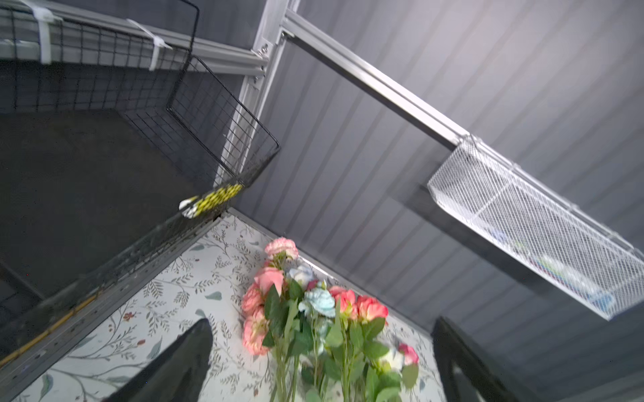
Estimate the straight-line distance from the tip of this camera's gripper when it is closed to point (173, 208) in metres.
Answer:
0.180

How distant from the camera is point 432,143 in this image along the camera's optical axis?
0.485 metres

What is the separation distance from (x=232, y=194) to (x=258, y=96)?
0.307 meters

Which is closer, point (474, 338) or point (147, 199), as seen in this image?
point (147, 199)

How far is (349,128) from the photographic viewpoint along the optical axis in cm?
51.4

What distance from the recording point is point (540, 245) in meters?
0.454

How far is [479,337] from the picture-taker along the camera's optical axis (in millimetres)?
670

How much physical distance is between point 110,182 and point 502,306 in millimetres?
832

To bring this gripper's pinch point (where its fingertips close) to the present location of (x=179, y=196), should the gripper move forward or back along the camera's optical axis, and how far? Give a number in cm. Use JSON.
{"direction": "forward", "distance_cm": 12.2}

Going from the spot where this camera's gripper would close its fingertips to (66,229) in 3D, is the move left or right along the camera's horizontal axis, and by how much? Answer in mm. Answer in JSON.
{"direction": "left", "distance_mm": 170}

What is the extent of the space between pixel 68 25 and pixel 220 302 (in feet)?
1.385

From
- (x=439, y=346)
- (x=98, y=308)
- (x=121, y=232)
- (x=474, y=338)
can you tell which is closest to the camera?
(x=439, y=346)

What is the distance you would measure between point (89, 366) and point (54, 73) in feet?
1.149

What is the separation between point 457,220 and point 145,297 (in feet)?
2.180

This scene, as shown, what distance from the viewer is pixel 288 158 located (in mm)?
582

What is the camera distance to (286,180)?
0.610m

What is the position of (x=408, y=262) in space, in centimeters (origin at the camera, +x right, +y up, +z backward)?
(23.6, -15.9, -62.5)

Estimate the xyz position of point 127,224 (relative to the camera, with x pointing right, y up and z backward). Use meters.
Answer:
(-0.152, -0.017, -0.176)

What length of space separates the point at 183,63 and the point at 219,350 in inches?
16.61

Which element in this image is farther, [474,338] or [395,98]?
[474,338]

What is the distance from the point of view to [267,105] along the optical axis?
21.14 inches

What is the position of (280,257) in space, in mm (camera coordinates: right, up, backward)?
(-99, -124, -531)

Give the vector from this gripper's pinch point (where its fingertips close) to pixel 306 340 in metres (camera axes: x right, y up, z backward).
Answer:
(-0.031, -0.202, -0.344)

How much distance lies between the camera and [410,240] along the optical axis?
1.950ft

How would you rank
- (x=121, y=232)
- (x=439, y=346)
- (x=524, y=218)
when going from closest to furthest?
(x=439, y=346) → (x=121, y=232) → (x=524, y=218)

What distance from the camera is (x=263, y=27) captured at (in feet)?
1.429

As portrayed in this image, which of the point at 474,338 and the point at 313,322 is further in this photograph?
the point at 474,338
